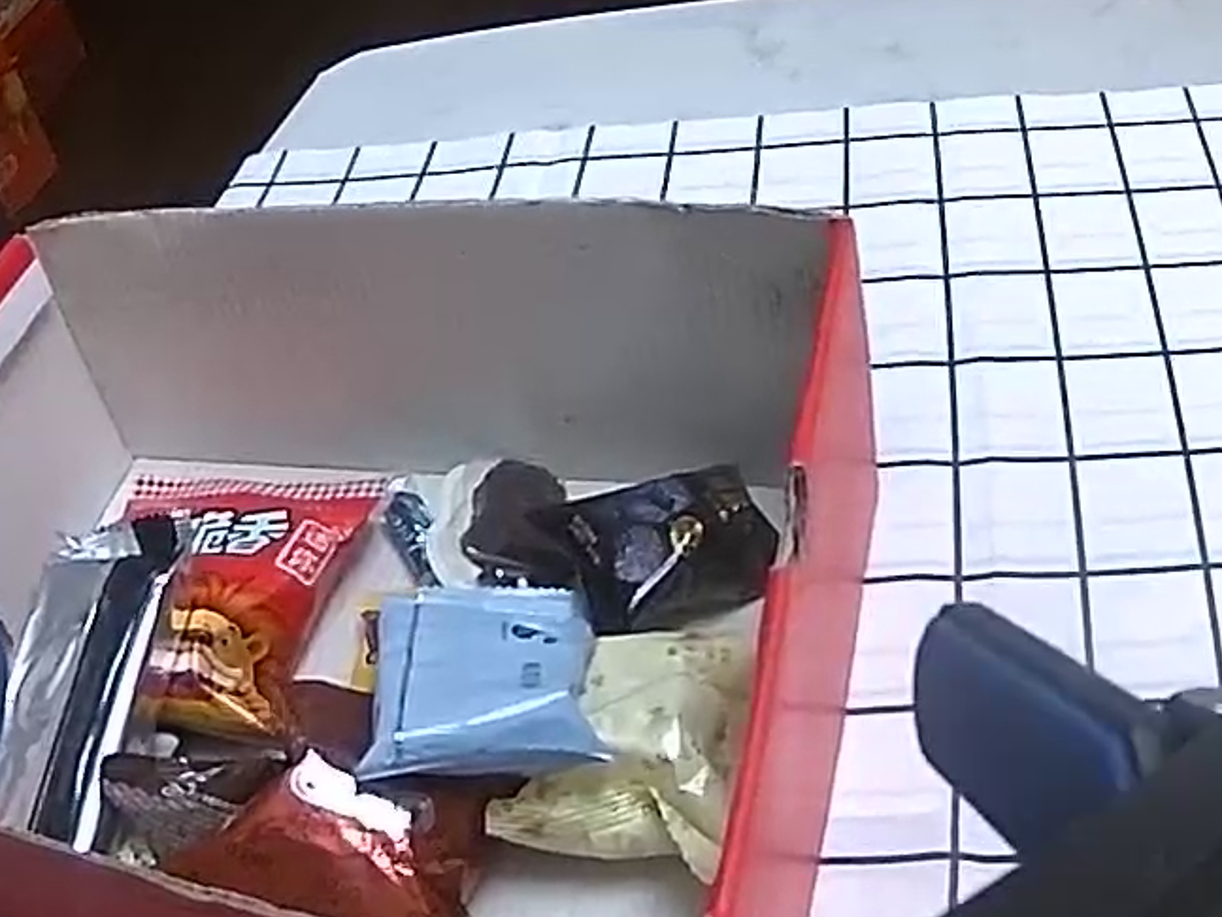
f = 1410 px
Does the pale blue packet located at [479, 674] measure less than 0.03m from side to side? Reply YES or NO. NO.
The box located at [615, 342] and the pale blue packet located at [479, 674]: distance? (Unit: m) Just about 0.119m.
In terms of distance to the camera, which is greater: the box located at [615, 342] or the pale blue packet located at [479, 674]? The box is farther.
